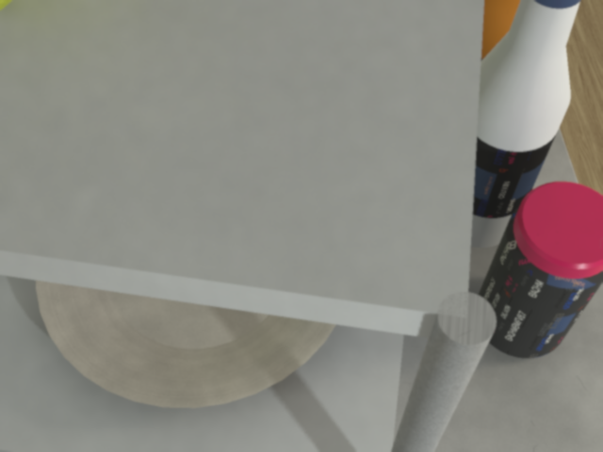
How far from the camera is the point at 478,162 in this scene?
493mm

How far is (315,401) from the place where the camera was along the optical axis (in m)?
0.49

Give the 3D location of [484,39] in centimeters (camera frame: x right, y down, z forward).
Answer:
(14.7, -15.0, 62.2)

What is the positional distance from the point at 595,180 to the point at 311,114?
4.917 ft

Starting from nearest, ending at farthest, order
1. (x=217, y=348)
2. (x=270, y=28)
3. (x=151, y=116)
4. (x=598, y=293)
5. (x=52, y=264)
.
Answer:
(x=52, y=264) → (x=151, y=116) → (x=270, y=28) → (x=217, y=348) → (x=598, y=293)

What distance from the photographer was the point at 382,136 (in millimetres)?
264

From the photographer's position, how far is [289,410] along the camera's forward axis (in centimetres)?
48.6

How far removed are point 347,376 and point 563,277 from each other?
15.1cm

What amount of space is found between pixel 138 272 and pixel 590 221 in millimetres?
286

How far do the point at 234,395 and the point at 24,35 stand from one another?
10.13 inches

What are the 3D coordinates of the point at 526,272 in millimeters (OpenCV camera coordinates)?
(126, 26, 438)

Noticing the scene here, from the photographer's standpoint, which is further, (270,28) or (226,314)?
(226,314)

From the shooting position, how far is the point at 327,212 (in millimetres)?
248

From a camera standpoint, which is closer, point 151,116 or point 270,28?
point 151,116

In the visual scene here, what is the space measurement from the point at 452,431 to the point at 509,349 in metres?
0.07

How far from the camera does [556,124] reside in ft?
1.51

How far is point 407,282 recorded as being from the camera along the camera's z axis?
0.23 m

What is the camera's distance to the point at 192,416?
1.588 ft

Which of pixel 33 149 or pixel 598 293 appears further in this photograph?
pixel 598 293

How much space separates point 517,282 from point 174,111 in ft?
0.84

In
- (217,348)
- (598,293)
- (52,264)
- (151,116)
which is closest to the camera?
(52,264)

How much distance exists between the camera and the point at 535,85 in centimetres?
43.5

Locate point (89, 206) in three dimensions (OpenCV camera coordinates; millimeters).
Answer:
(-68, -6, 249)
